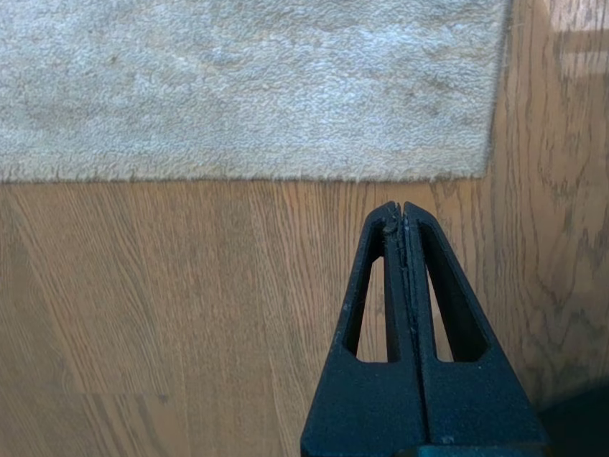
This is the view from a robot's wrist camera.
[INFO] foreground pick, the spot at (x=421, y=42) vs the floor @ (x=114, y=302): the spot at (x=421, y=42)
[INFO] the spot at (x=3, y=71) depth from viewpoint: 46.3 centimeters
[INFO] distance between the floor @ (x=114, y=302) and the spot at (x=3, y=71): 25.7 centimeters
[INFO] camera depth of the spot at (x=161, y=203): 49.9 centimeters
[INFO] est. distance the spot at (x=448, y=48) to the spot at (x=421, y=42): 2.3 centimeters
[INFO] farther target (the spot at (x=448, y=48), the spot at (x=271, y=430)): the spot at (x=271, y=430)
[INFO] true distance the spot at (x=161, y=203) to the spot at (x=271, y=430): 32.5 centimeters
